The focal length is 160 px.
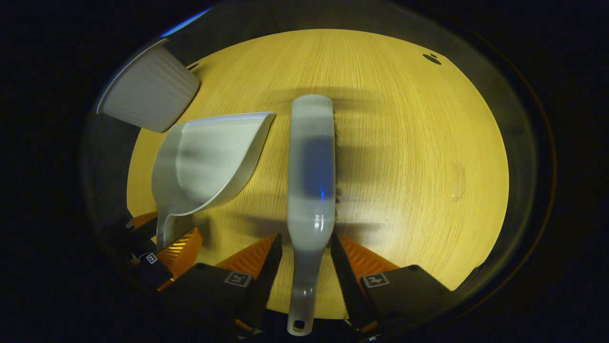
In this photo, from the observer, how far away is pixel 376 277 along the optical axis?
0.061 metres

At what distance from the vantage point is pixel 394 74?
0.378 feet
